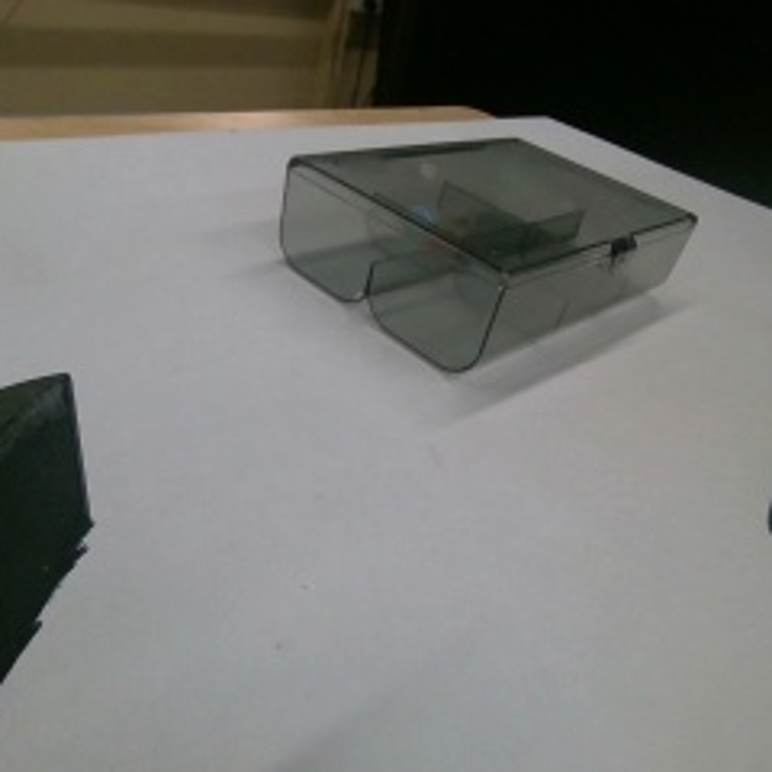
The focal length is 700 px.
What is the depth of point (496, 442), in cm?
25.1
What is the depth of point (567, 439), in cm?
26.1
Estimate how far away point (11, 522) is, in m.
0.07
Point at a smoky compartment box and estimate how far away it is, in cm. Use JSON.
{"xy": [496, 252], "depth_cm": 26.2}
